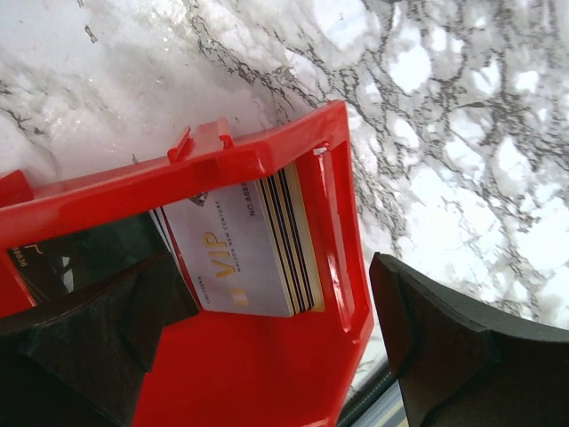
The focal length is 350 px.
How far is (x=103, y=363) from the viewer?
94 mm

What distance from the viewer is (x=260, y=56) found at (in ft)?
0.51

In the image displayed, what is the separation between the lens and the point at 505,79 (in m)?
0.18

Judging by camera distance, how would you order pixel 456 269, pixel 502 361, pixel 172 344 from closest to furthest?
pixel 502 361
pixel 172 344
pixel 456 269

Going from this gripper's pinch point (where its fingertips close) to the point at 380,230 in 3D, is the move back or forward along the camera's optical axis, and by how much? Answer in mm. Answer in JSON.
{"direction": "forward", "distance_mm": 54}

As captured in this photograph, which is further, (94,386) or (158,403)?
(158,403)

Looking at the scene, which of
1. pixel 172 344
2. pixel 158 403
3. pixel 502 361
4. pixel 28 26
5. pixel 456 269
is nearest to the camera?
pixel 502 361

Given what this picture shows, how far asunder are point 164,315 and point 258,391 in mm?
56

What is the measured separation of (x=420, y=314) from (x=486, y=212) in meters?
0.14

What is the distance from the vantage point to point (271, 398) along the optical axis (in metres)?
0.15

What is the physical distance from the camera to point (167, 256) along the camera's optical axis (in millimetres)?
146

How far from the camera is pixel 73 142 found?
15.5 cm

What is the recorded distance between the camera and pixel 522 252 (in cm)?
23.0

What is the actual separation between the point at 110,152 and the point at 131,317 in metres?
0.09

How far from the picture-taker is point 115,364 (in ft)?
0.33

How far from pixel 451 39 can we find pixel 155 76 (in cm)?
14.2

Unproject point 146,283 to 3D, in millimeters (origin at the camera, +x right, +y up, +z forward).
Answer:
(-50, -23, 122)

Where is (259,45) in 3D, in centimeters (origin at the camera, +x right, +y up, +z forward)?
(-1.3, 7.7, 15.5)

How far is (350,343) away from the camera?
0.16 m

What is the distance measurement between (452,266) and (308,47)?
0.524 feet

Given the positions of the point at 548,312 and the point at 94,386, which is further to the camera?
the point at 548,312

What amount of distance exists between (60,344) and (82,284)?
118mm

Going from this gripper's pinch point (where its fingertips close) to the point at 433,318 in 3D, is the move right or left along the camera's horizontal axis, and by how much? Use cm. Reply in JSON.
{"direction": "right", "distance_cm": 4.5}

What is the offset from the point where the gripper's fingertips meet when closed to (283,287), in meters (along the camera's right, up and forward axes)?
(0.005, -0.014, 0.014)

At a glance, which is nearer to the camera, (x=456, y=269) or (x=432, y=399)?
(x=432, y=399)

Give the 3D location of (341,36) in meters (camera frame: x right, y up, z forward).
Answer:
(0.025, 0.083, 0.159)

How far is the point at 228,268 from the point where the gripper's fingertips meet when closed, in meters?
0.03
